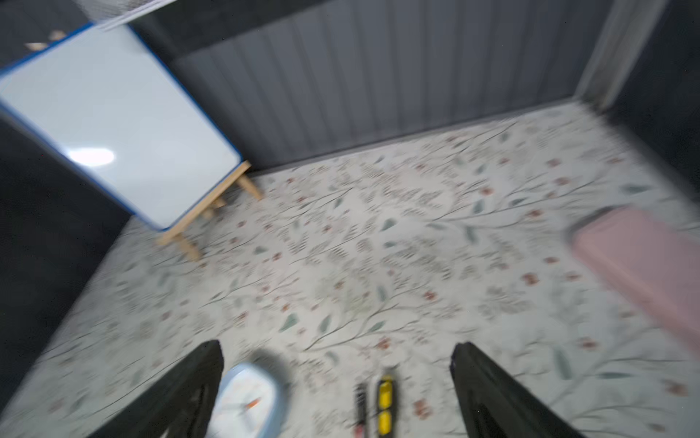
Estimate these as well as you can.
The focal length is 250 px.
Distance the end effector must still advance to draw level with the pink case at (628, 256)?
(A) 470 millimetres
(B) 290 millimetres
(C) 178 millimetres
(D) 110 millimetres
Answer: (C)
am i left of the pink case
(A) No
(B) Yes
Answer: (B)
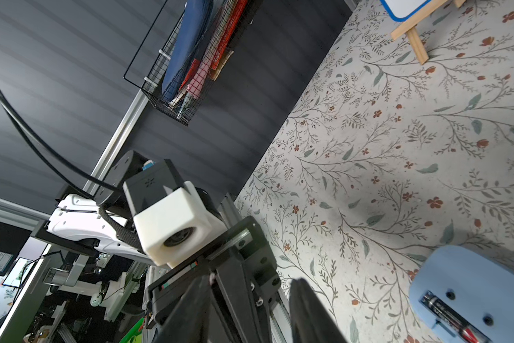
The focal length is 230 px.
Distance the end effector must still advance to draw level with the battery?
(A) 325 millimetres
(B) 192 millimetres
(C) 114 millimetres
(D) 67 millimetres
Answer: (D)
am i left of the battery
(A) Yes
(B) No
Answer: (A)
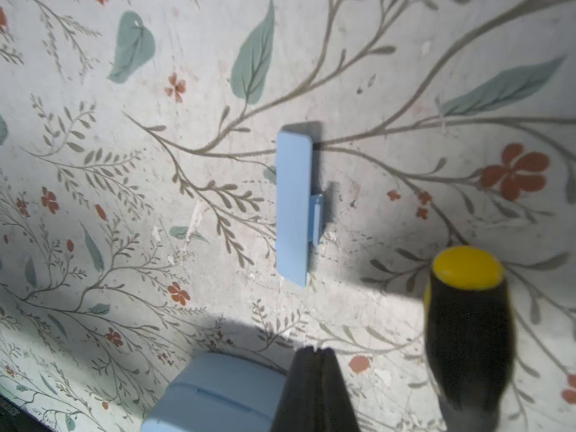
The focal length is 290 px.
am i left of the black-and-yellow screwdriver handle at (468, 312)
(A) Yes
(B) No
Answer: (A)
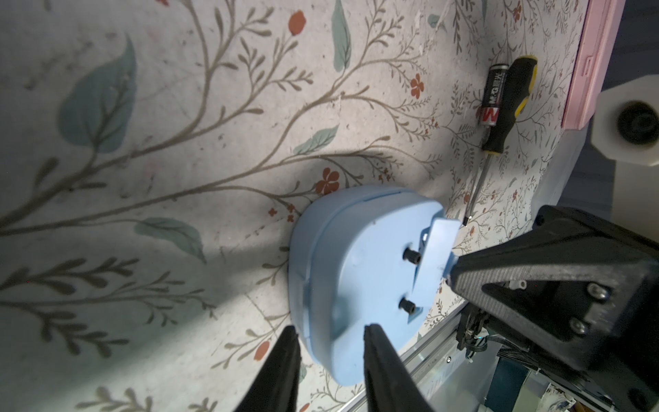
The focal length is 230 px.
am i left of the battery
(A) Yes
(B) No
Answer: (A)
